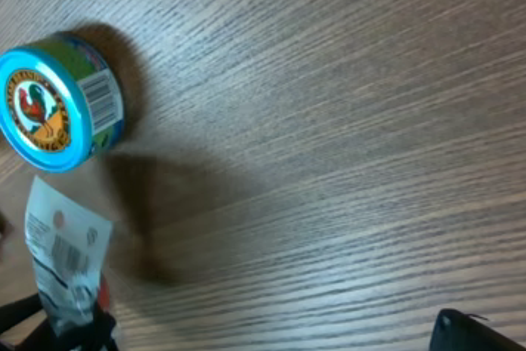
In this image, the container @ (53, 86) sits on the gripper's left.
Along the tool axis, the small printed barcode @ (71, 261) sits beyond the tool tip by 130 mm.
Along where the gripper points, the separation between its tips and the container @ (53, 86) is 166 mm.
